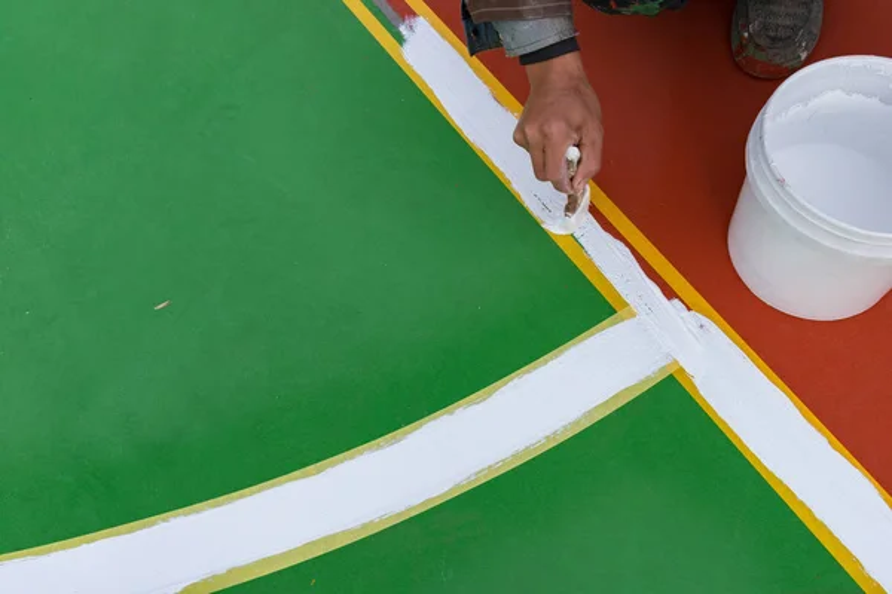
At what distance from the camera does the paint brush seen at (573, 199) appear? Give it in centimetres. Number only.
139.3
